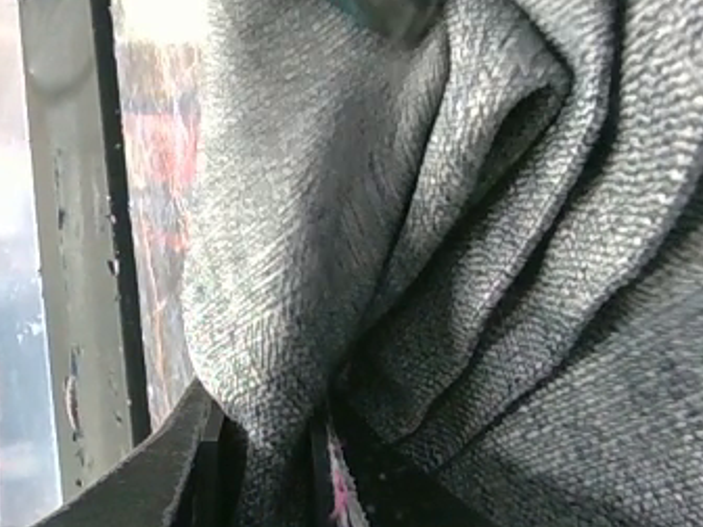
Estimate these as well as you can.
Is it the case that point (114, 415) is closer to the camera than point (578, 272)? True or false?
False
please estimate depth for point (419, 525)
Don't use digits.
Eight centimetres
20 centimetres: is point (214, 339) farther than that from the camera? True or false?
False
